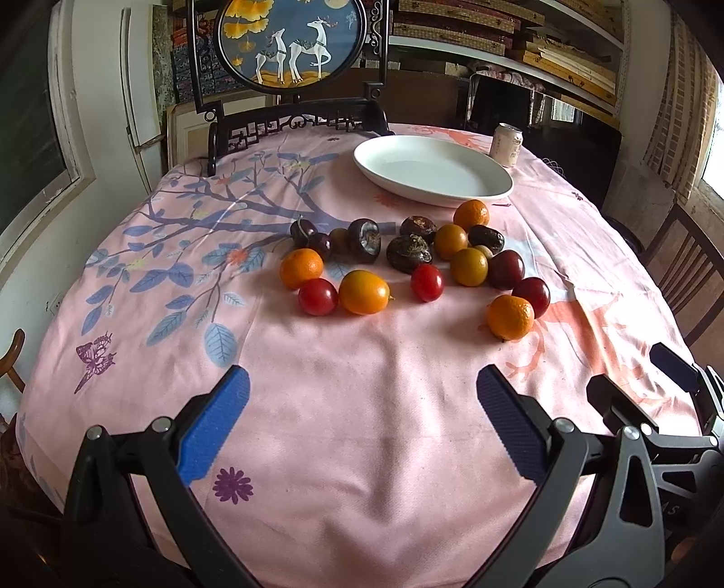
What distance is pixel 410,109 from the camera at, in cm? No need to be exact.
That's 105 cm.
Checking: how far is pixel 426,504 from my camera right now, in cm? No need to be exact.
Estimated at 12 cm.
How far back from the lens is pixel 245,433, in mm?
Depth: 153 mm.
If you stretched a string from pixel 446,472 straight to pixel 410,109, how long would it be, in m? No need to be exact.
About 1.30 m.
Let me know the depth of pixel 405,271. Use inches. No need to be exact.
Roughly 10 in from the viewpoint.
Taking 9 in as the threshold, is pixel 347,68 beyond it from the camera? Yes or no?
Yes.
